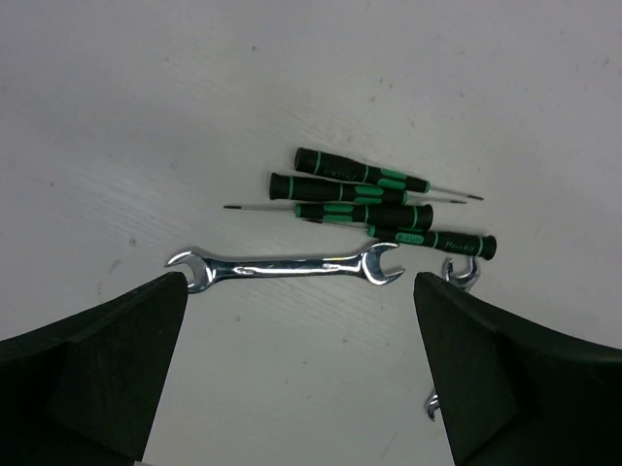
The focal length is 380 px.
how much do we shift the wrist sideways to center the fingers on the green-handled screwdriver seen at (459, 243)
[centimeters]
right: 11.5

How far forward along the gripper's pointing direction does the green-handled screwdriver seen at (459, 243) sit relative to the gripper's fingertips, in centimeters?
9.5

